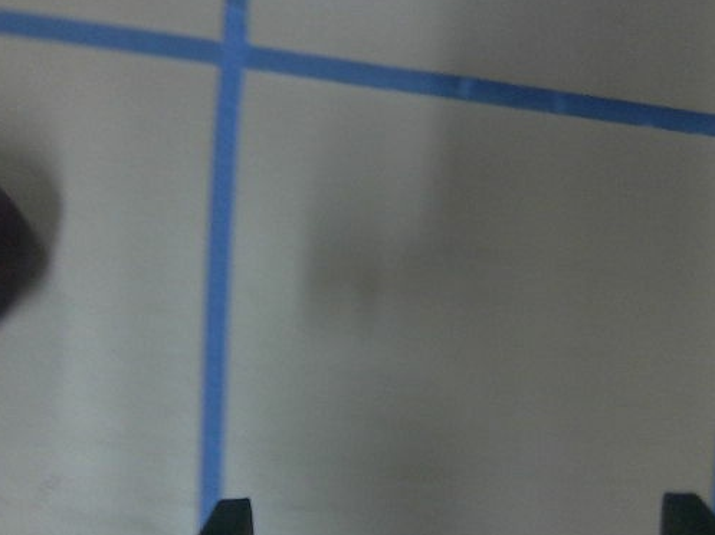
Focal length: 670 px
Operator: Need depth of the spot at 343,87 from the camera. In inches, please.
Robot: 11.2
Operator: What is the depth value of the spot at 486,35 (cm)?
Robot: 28.6
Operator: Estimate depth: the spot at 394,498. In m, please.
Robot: 0.306
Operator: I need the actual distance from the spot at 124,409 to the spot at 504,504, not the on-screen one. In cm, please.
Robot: 17.7
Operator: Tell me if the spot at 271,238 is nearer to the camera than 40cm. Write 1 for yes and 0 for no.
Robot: 1
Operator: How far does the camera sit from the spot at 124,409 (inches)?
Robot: 11.6
